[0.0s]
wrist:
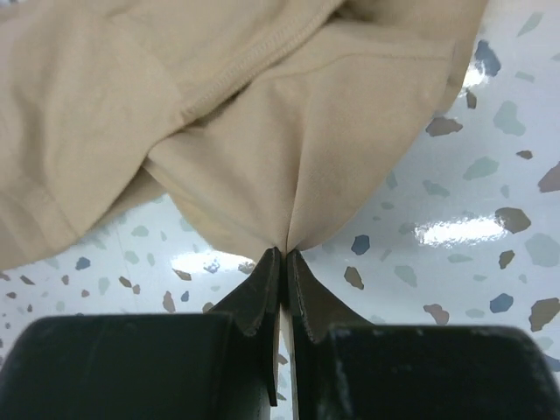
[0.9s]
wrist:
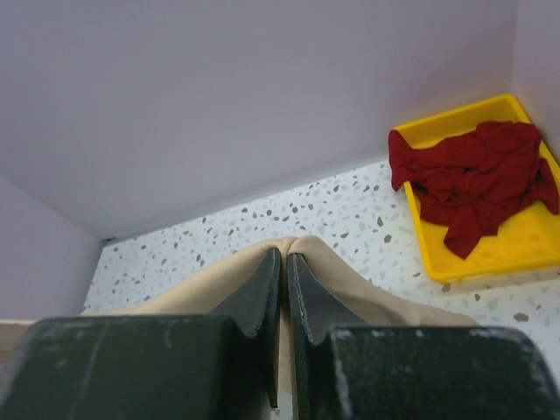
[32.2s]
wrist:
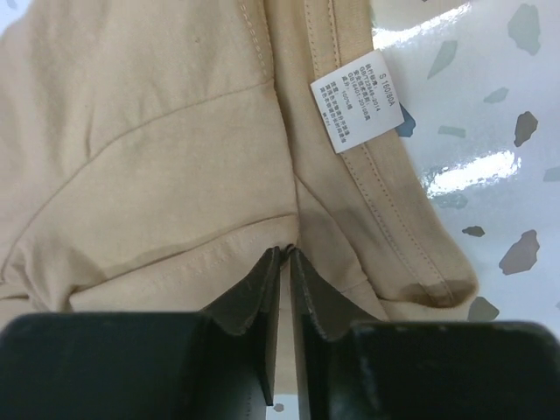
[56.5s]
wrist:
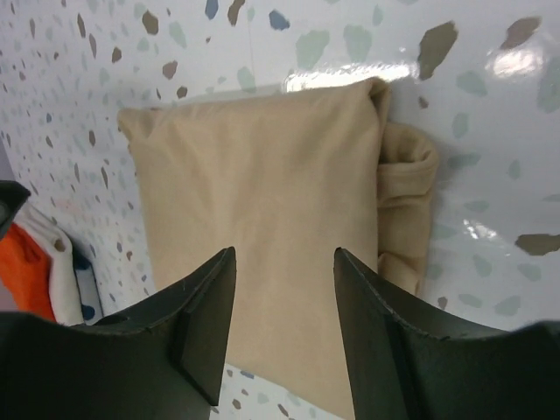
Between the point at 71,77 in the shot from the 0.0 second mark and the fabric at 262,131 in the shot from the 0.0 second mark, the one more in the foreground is the fabric at 262,131 in the shot from the 0.0 second mark.
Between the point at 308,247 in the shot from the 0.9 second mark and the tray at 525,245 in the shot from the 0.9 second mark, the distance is 58.3 centimetres.
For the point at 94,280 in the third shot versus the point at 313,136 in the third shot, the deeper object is the point at 94,280 in the third shot.
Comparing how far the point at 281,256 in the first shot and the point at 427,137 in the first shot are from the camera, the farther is the point at 427,137 in the first shot.
